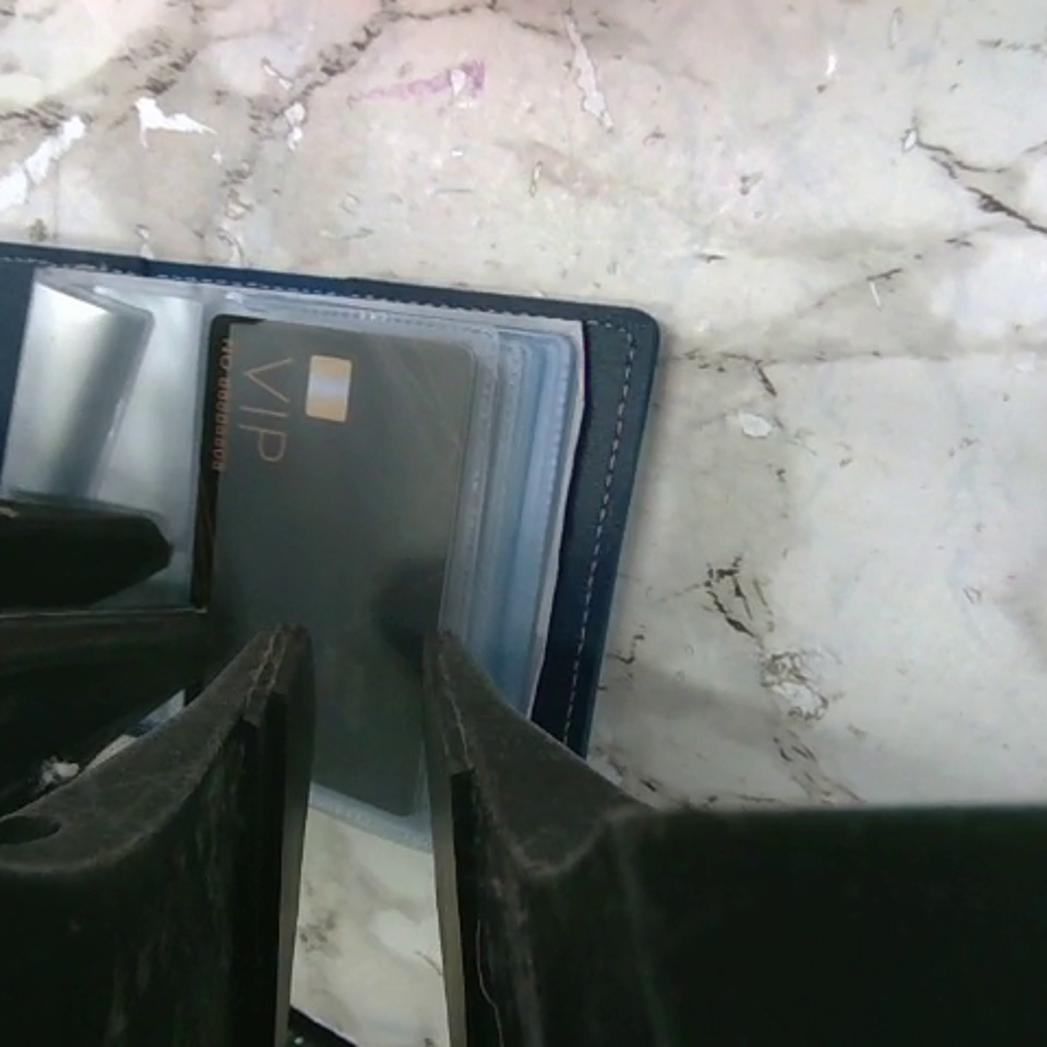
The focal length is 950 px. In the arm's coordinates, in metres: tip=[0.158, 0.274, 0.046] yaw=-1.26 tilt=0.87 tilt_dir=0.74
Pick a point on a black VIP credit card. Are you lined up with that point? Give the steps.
Black VIP credit card: pixel (337, 404)
Going straight down, the gripper lands at: (450, 612)
Offset right in the picture ≈ -0.019 m
Offset up in the picture ≈ 0.039 m
Picture right, in the arm's axes = (cos(yaw), sin(yaw)) = (cos(-1.26), sin(-1.26)) = (0.306, -0.952)
Picture up, in the arm's axes = (-sin(yaw), cos(yaw)) = (0.952, 0.306)
Move = offset right × picture right + offset up × picture up = -0.019 × (0.306, -0.952) + 0.039 × (0.952, 0.306) = (0.031, 0.030) m
New position = tip + move = (0.158, 0.274) + (0.031, 0.030) = (0.189, 0.304) m
Distance to move = √(0.031² + 0.030²) = 0.043 m
Lined up (within 0.02 m)? 0.043 ≥ 0.02, so no
